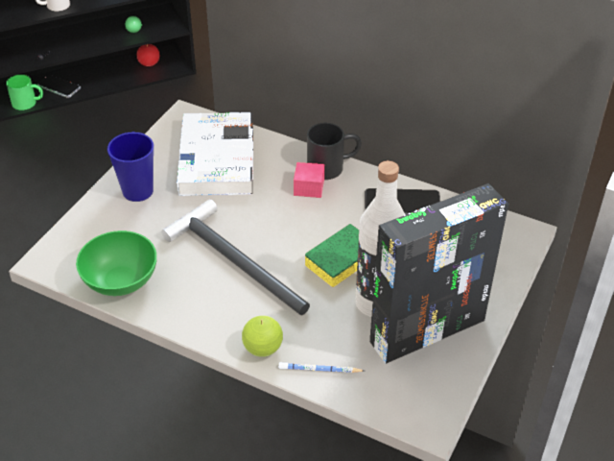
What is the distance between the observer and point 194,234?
176.9 centimetres

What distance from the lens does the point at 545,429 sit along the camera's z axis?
4.173ft

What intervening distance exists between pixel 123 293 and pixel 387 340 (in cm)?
44.7

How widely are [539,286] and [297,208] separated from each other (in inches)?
24.46

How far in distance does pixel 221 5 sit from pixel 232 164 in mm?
385

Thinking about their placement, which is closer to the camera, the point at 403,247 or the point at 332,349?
the point at 403,247

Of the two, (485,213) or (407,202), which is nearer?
(485,213)

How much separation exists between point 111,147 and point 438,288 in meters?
0.672

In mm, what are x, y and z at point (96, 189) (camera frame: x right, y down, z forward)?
(-399, -77, 1853)

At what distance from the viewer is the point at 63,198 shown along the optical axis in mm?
3196

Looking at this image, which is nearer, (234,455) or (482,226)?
(482,226)

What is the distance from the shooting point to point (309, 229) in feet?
5.842

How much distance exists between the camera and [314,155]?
6.033 feet

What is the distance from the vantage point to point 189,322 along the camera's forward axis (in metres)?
1.626

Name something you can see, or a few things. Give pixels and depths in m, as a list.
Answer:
- pencil (318, 368): 1.550 m
- book (216, 155): 1.872 m

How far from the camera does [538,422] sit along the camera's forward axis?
1.268 metres

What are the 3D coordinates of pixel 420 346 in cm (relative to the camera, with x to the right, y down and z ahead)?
(18.4, 18.7, 158.2)

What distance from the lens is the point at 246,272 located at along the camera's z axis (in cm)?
169.0
